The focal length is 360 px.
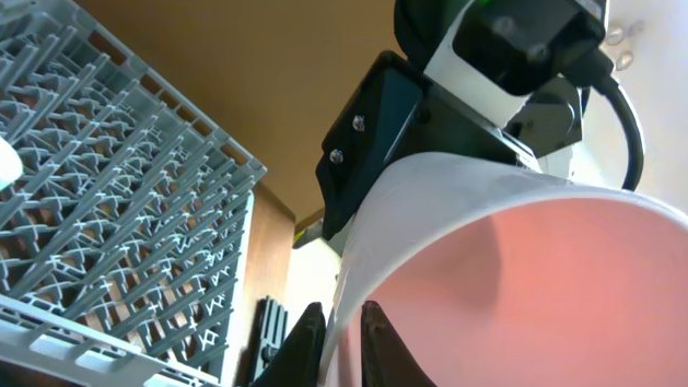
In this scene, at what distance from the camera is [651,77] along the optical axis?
6.643 feet

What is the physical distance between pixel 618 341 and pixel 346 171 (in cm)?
11.7

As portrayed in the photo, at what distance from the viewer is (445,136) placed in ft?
0.532

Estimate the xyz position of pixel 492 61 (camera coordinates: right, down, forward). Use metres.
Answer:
(0.065, -0.058, 0.155)

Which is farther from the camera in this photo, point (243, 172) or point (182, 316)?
point (243, 172)

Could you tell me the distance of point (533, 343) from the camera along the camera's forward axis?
13.3 cm

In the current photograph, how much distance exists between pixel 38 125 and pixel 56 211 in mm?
145

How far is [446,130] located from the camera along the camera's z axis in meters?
0.162

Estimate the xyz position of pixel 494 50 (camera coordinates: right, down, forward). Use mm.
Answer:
(65, -61, 151)

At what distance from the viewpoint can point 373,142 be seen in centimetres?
15.1

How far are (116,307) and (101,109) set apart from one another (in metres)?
0.340

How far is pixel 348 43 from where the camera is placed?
70.1cm

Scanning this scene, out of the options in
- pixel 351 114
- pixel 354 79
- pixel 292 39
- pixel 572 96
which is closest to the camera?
pixel 351 114

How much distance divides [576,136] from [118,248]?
1.674 ft

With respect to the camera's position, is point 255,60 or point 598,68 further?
point 255,60

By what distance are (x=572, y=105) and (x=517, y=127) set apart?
0.037 meters

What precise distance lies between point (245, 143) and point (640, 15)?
232.4 centimetres

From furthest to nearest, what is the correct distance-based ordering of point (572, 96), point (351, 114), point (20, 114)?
point (20, 114) → point (572, 96) → point (351, 114)

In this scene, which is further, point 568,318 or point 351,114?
point 351,114

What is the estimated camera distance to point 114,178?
53.0 centimetres

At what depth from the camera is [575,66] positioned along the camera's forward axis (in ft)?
0.479

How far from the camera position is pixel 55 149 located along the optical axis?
1.596 feet

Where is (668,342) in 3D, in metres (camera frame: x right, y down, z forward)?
(0.102, 0.047, 0.110)
